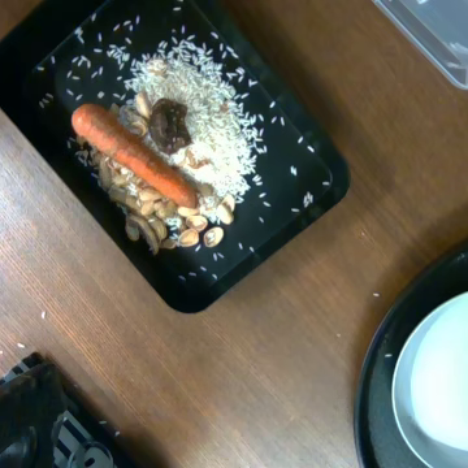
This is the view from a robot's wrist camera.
<question>which direction should the robot hand go, and how much, to face the orange carrot seen at (98, 125) straight on
Give it in mm. Roughly is fine.</question>
<answer>left by 140 / up by 2</answer>
<question>How far left/right must the TCP travel to sit in line with the black tray seen at (24, 76)? Give it in mm. Roughly is fine.</question>
<answer>left by 218</answer>
<question>I need the approach-axis distance from the fingertips to the black tray seen at (24, 76). Give it in mm. Roughly is fine. Leave out the unit.</question>
<answer>320</answer>
<question>need the TCP aimed at the black tray seen at (24, 76), camera frame up or down?</question>
<answer>up</answer>
